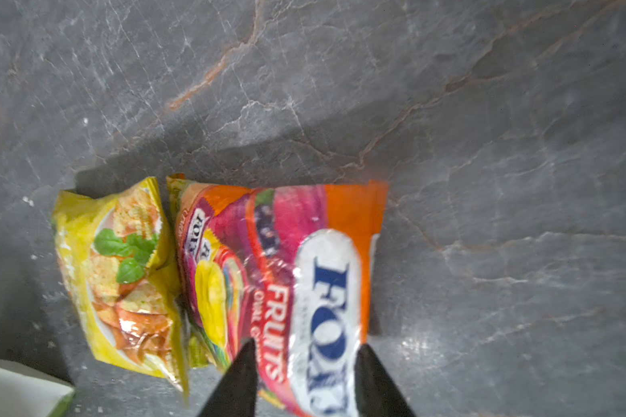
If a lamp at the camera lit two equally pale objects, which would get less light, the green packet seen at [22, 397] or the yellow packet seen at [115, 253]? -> the green packet
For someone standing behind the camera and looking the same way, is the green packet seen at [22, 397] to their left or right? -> left
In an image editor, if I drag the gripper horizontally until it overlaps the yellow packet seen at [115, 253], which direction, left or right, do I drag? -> left
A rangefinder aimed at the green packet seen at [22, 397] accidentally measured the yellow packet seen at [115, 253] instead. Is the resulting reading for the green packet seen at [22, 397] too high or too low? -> too low
